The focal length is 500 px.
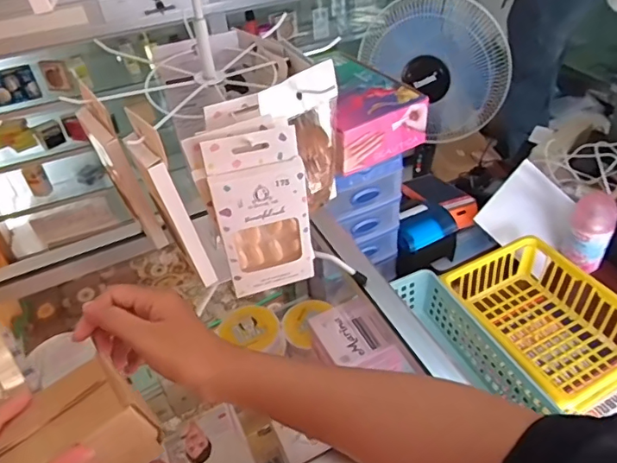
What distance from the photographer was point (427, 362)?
1.514 ft

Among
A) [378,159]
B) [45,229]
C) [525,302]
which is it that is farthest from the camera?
[45,229]

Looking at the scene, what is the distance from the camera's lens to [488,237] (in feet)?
2.826

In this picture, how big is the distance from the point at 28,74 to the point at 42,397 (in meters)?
1.627

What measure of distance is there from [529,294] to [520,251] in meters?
0.071

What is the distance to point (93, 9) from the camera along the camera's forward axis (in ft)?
5.076

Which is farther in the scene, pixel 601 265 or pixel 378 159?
pixel 601 265

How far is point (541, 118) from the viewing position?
2.014 meters

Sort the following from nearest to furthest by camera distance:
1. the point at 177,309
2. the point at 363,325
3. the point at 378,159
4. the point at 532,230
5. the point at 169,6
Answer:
1. the point at 177,309
2. the point at 363,325
3. the point at 378,159
4. the point at 532,230
5. the point at 169,6

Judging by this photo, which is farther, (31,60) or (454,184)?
(31,60)

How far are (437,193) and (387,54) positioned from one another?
2.033 ft

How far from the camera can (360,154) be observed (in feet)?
2.059

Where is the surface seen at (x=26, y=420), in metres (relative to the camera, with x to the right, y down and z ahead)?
(-0.168, 0.113, 0.304)

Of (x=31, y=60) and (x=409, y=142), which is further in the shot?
(x=31, y=60)

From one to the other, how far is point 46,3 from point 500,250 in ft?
2.311

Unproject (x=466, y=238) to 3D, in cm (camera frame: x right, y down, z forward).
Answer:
(27.8, 1.3, 87.7)

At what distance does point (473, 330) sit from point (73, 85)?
5.086 ft

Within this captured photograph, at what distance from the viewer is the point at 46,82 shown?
5.506 feet

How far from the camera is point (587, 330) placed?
2.442 feet

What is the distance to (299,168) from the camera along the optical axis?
36.6cm

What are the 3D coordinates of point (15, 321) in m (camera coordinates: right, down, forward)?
(-1.004, 0.310, 1.756)

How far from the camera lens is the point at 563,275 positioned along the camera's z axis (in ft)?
2.521

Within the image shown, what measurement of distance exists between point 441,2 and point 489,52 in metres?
0.175
